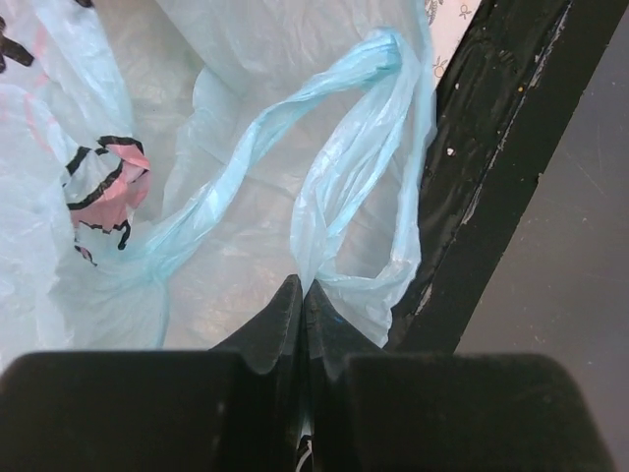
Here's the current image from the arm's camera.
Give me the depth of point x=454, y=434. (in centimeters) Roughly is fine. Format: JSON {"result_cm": 3}
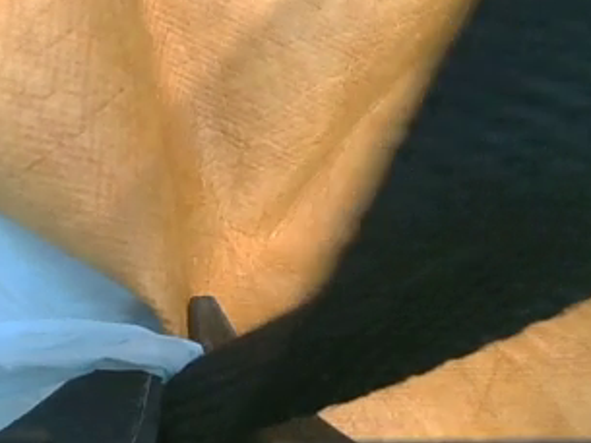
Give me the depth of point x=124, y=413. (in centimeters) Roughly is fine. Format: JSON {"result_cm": 8}
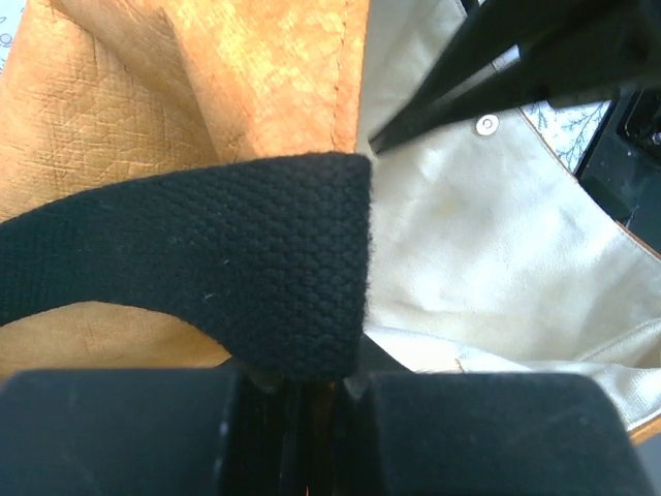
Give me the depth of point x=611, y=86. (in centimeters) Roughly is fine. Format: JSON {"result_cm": 12}
